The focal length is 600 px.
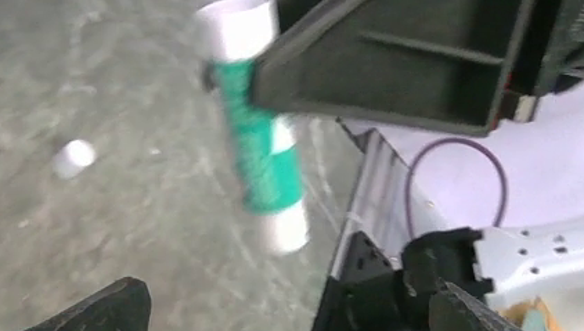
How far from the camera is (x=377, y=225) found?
0.710m

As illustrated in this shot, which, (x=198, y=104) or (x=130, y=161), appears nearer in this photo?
(x=130, y=161)

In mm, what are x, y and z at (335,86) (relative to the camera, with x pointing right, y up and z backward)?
(12, 21, -167)

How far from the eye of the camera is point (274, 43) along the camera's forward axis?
0.513ft

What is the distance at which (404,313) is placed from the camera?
21.12 inches

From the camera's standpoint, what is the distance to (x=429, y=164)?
823mm

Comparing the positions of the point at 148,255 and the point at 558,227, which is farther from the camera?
the point at 558,227

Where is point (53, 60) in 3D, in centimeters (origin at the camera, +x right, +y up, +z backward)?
(-17.6, 7.7, -45.6)

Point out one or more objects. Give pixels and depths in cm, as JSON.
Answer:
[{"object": "stick", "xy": [258, 147], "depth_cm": 16.9}, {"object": "small white cap", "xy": [72, 159], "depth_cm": 40.8}]

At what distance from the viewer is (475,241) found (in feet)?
1.645

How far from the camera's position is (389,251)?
70.8 centimetres

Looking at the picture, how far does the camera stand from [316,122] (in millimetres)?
706

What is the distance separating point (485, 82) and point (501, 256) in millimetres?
338

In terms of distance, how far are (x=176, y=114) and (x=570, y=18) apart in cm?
39.2

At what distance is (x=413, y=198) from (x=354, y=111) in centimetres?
66.1

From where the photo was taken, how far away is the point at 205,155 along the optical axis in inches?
21.22

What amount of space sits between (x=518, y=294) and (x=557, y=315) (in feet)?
2.220

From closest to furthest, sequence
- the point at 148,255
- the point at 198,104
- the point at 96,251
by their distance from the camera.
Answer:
the point at 96,251
the point at 148,255
the point at 198,104
